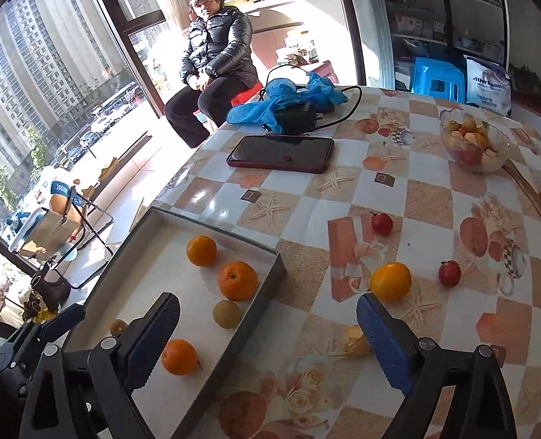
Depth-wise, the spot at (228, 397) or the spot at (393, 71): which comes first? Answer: The spot at (228, 397) is nearer.
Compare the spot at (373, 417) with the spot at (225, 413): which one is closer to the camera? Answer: the spot at (373, 417)
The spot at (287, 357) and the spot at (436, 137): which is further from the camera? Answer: That would be the spot at (436, 137).
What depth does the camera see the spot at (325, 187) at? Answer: Approximately 281 mm.
